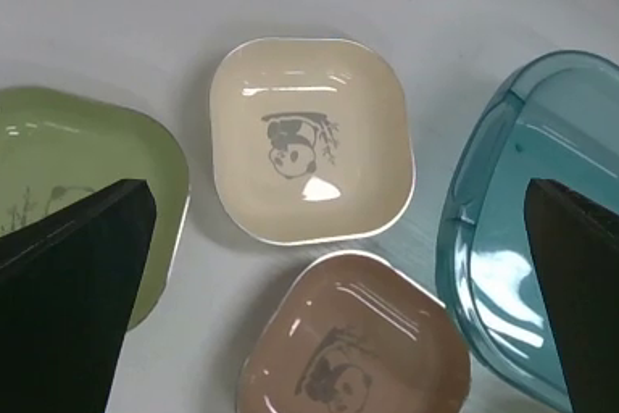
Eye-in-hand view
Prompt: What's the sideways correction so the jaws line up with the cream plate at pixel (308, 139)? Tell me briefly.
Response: Around 1.3 inches to the left.

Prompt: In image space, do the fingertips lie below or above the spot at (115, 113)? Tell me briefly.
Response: The fingertips appear below the spot at (115, 113) in the photo.

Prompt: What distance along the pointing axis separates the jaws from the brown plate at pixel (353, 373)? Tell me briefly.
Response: Approximately 2.3 inches.

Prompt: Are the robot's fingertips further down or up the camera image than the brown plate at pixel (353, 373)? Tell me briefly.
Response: The robot's fingertips are further up in the camera image.

